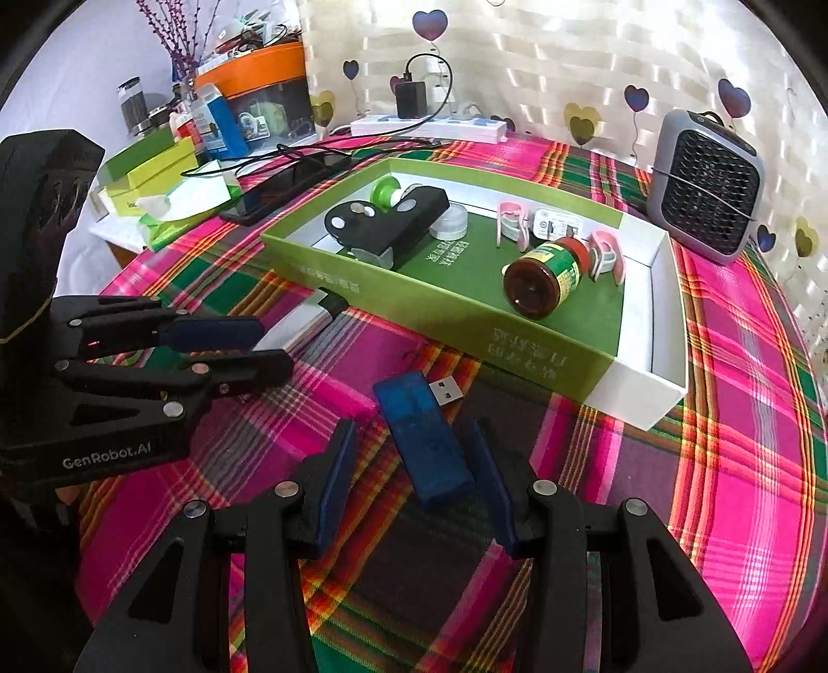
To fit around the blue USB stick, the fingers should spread 2.1 cm.
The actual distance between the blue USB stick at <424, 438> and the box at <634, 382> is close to 8.4 cm.
